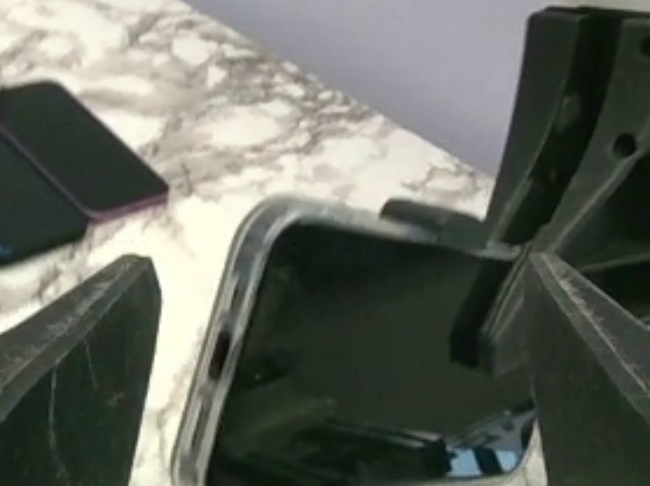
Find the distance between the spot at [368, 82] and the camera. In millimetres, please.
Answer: 877
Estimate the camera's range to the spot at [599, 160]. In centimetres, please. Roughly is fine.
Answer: 28
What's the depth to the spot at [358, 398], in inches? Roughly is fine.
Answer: 10
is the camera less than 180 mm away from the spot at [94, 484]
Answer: yes
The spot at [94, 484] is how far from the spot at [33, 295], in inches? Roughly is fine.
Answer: 17
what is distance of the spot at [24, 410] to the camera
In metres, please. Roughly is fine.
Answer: 0.10
